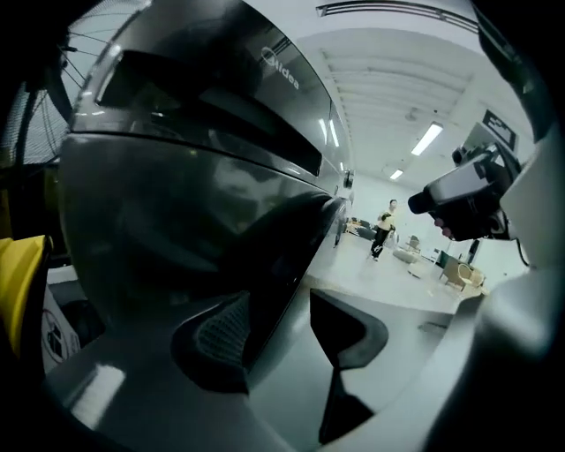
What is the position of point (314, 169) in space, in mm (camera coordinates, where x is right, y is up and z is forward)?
(38, 66, 148)

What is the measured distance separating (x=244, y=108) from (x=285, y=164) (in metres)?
0.055

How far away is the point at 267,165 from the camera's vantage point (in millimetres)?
92

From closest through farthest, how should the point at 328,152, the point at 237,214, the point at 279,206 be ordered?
the point at 237,214 → the point at 279,206 → the point at 328,152

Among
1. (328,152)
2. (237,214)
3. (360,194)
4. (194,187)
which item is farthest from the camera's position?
(360,194)

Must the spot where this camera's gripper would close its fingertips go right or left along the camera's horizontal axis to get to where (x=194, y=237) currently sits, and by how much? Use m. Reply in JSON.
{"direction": "left", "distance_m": 0.057}

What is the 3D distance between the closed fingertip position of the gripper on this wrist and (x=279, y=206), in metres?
0.072

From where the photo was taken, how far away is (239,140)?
0.228ft

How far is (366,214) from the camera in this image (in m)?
4.235

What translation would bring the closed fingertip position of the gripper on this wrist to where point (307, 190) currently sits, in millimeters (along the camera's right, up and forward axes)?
(20, 94, 37)

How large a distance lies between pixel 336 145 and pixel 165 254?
0.253m

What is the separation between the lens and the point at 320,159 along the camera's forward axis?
15.2 centimetres

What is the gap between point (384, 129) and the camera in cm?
202.3

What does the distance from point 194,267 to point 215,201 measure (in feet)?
0.137

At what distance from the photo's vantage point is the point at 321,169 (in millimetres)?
165

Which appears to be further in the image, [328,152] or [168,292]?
[328,152]

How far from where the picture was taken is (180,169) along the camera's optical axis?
0.166ft

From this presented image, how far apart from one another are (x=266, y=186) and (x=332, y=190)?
0.610 feet

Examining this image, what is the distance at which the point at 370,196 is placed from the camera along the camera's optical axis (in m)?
4.148

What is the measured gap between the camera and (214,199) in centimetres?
7.0

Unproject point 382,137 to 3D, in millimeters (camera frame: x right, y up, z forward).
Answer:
(2310, 2050, 2311)

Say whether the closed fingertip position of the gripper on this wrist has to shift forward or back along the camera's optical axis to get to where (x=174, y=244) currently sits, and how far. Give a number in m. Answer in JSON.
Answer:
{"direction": "back", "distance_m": 0.052}

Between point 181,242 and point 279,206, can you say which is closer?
point 181,242

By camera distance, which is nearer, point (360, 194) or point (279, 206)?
point (279, 206)

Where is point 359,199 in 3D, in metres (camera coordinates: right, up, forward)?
(2.783, 0.935, 4.384)

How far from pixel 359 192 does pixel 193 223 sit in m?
5.313
